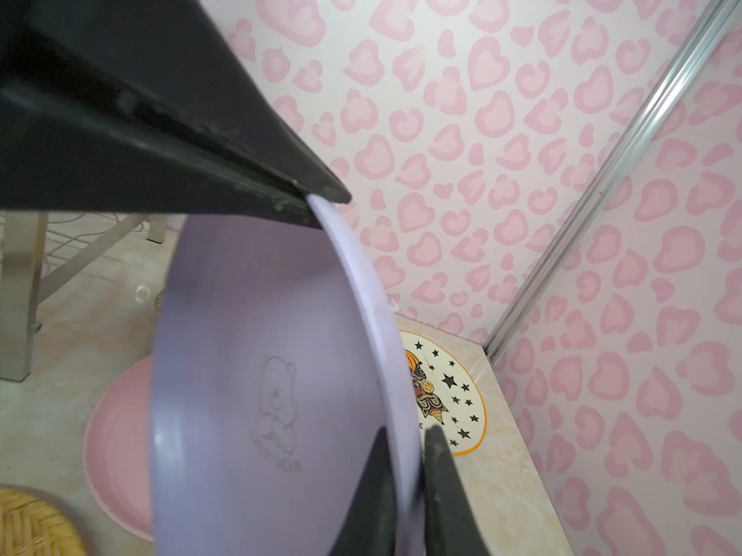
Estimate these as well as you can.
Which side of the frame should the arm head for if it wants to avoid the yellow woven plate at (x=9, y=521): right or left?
right

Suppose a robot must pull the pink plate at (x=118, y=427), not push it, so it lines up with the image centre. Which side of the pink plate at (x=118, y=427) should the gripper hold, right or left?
right

